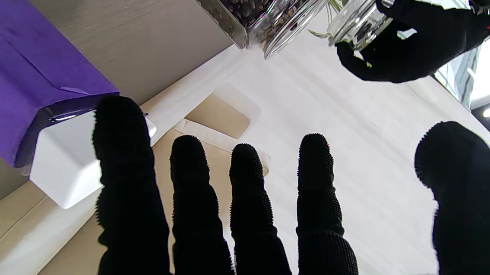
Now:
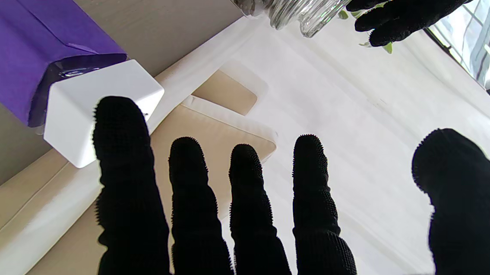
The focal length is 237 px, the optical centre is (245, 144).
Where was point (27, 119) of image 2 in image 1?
[13, 160]
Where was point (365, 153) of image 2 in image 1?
[357, 176]
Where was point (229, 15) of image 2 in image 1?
[223, 42]
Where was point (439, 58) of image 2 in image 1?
[425, 81]
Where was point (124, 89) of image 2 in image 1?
hidden
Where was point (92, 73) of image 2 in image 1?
[83, 115]
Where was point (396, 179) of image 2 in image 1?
[388, 201]
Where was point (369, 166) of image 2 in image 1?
[361, 189]
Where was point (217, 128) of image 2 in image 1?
[210, 151]
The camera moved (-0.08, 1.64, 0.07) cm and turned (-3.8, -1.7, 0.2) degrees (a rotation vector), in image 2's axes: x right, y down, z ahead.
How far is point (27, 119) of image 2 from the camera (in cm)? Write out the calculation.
Match in image 1: (13, 160)
Lens distortion: small
Corrected for the turn = (13, 160) rotated by (3.8, 1.7, -0.2) degrees = (27, 145)
Parallax in y = 145 − 119 = 26 px
Pixels from centre = 145 − 144 = 1 px
Depth = (focal length × move down − pixels from centre × move ahead) / parallax = (237 × 1.64 − 1 × 0.07) / 26 = (388.68 − 0.07) / 26 = 388.61 / 26 = 14.9 cm
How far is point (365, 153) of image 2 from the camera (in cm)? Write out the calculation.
Match in image 1: (357, 176)
Lens distortion: small
Corrected for the turn = (357, 176) rotated by (3.8, 1.7, -0.2) degrees = (365, 160)
Parallax in y = 160 − 153 = 7 px, too small to triangulate
Depth ≈ 60.7 cm
